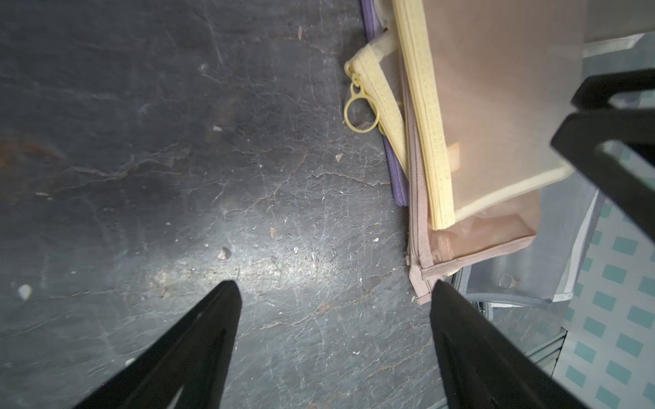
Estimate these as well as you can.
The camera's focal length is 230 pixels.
Input: Give me the direct distance from the pink-trimmed pouch at (471, 248) to the point at (124, 241). [mm] Just the number.
Output: 237
Input: how far apart the point at (105, 86) and the point at (236, 118)
[mm] Just the number.
Output: 54
Input: What is the depth value of the point at (105, 86) in mm? Just the number.
Output: 101
Input: How far away does the point at (196, 76) sit from the point where this was shot in mm? Just the number.
Output: 115
